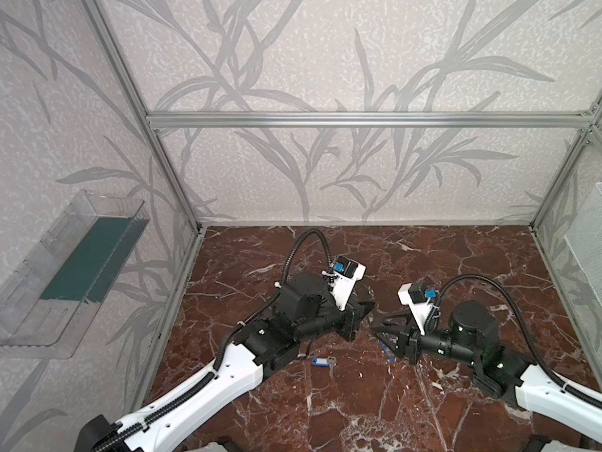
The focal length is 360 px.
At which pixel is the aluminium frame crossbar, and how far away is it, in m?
(565, 120), 0.973 m
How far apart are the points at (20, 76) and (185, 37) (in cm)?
34.2
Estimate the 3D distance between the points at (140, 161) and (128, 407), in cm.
64.2
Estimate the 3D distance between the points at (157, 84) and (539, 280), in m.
1.198
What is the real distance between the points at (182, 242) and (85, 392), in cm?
56.0
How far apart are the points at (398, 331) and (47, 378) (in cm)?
66.9
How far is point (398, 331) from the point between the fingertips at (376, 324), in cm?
7.5
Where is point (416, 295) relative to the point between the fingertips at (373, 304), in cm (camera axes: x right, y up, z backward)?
6.9, 3.1, 10.6
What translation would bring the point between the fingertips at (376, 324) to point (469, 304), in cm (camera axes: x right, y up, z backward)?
15.0, 5.7, 12.0
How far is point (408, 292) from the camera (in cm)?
64.2
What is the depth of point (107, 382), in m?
0.842
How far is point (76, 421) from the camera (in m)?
0.747
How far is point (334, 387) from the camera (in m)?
0.884
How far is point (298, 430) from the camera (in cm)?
82.1
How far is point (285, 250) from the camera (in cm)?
117.6
